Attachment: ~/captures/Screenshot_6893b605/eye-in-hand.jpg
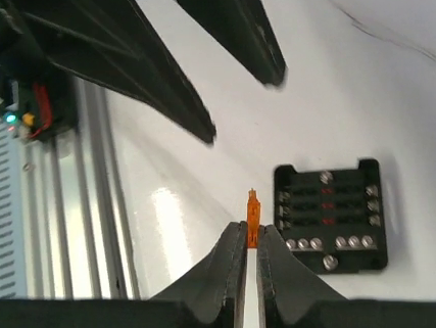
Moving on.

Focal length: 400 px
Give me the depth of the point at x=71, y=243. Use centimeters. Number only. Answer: 41.4
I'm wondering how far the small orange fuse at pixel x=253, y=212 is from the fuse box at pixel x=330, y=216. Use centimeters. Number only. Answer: 18.2
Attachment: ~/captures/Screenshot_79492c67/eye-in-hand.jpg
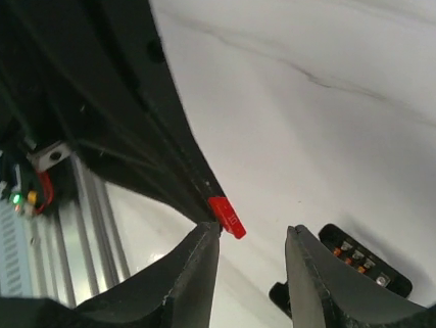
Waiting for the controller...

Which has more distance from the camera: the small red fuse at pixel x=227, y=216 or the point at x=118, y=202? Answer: point at x=118, y=202
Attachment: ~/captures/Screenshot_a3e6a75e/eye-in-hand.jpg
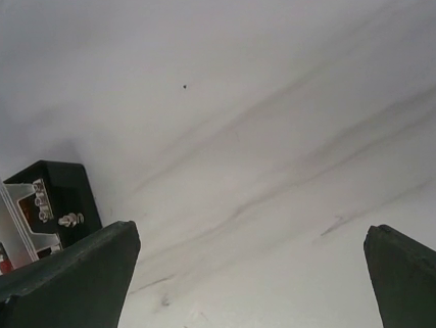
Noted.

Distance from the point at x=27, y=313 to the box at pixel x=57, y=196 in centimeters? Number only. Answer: 21.5
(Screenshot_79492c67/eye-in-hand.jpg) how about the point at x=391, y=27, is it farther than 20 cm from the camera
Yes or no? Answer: Yes
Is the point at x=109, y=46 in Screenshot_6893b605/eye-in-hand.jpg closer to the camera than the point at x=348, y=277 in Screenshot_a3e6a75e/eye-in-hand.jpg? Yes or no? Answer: Yes
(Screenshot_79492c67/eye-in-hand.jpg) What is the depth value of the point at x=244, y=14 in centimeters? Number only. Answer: 55.4
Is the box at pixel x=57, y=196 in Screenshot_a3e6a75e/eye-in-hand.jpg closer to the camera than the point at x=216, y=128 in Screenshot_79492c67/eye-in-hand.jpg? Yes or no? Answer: Yes
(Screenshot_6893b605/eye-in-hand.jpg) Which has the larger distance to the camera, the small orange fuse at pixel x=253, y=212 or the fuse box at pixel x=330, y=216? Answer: fuse box
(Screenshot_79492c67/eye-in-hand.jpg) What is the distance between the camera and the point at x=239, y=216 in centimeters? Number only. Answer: 41.6
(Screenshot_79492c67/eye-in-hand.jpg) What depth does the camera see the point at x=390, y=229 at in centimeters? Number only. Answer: 35.1
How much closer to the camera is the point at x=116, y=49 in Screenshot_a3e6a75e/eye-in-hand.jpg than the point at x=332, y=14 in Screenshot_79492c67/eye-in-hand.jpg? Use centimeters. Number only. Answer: 20.0
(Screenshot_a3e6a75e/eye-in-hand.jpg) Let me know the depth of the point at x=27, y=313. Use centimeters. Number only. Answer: 8.0
